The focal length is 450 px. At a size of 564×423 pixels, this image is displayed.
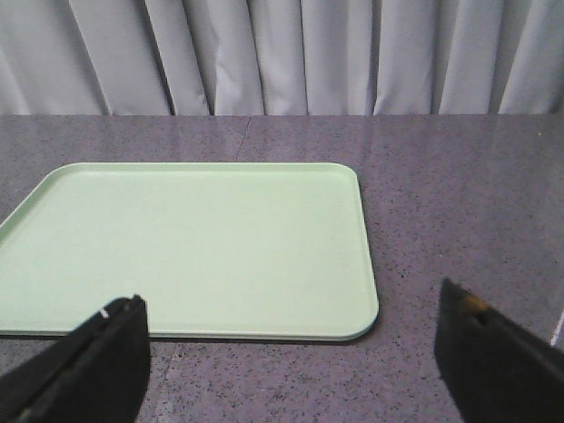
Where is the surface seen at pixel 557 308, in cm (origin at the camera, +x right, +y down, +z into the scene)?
(22.6, 7.9, 37.3)

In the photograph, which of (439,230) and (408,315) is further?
(439,230)

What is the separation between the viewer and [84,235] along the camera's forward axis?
0.47m

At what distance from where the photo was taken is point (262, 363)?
338 mm

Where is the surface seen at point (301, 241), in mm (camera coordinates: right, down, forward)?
(20, 30, 449)

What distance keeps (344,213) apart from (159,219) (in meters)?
0.20

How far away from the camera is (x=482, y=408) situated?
0.09 meters

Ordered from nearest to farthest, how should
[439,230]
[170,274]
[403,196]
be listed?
[170,274] → [439,230] → [403,196]

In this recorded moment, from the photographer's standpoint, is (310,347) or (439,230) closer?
(310,347)

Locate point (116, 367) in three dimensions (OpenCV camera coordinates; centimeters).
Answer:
(-3.6, 3.4, 9.8)

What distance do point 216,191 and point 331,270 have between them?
0.18m

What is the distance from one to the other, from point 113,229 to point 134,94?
0.32 m

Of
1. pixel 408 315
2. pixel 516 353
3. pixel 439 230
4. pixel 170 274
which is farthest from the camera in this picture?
pixel 439 230

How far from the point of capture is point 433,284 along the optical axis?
0.40 meters

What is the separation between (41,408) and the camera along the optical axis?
2.79 inches

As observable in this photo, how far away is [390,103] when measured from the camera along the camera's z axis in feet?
2.27

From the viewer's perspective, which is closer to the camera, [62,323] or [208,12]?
[62,323]

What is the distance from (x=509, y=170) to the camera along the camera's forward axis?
55.6 cm

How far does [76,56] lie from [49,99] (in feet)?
0.32

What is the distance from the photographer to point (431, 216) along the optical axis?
1.579ft

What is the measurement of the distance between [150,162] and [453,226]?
0.39 meters

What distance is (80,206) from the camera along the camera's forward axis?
51.0cm

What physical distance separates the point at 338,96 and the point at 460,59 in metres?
0.18
